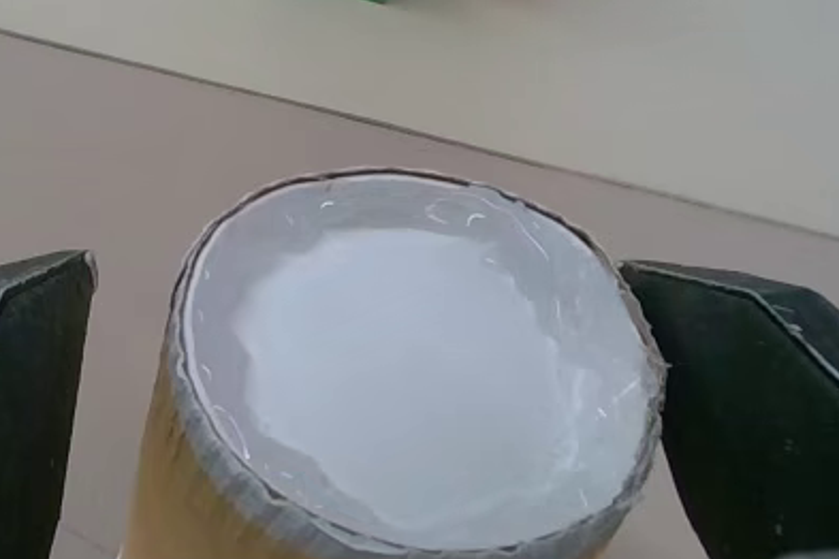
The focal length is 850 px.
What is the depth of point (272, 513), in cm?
7.4
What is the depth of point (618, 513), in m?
0.079
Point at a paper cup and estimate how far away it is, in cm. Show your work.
Pixel: (406, 408)
Opposite edges: (163, 362), (650, 464)
Size in pixels = √((650 − 163)² + (464 − 362)²) = 498 px
True size ≈ 4.8 cm
Distance = focal length × true size / size in pixels = 850 × 4.8 / 498 = 8.2 cm
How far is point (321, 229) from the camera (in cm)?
9.9
